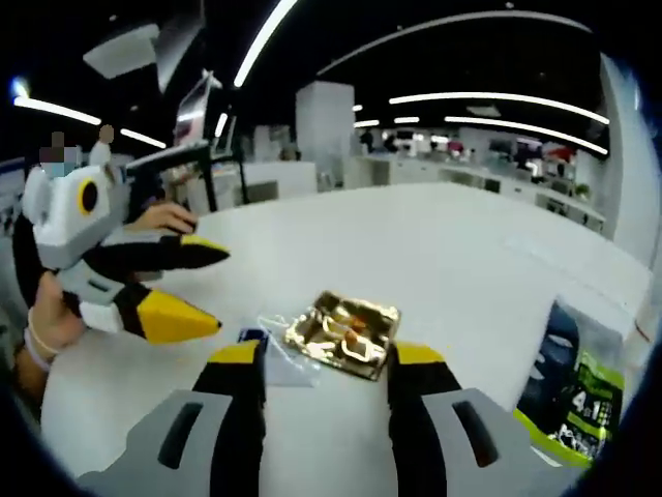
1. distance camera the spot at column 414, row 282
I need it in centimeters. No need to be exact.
20 centimeters
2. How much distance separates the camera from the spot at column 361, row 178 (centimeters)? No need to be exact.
357 centimeters
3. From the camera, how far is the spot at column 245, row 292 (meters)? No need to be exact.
0.19 meters
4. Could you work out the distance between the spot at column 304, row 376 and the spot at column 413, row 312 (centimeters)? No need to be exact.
10 centimeters
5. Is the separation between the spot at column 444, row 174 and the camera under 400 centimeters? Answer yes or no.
Yes
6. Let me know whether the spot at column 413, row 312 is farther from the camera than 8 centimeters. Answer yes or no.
Yes
